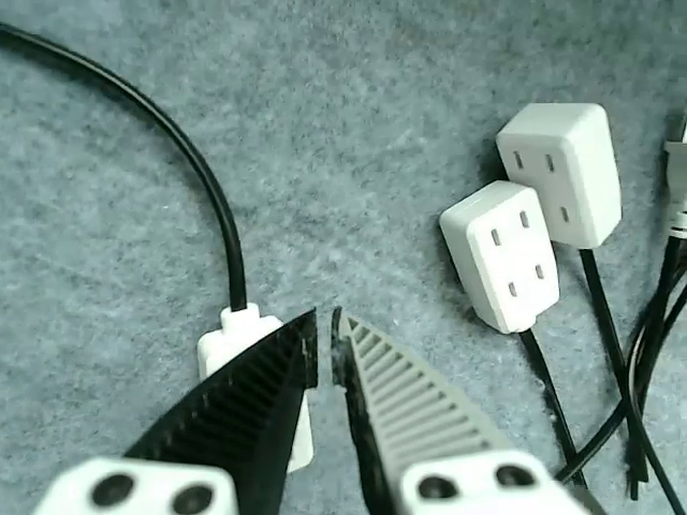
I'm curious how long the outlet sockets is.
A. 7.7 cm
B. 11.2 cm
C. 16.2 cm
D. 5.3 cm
D. 5.3 cm
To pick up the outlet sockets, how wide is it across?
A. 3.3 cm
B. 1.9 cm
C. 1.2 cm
A. 3.3 cm
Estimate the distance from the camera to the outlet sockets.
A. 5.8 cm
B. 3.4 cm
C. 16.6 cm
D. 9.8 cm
C. 16.6 cm
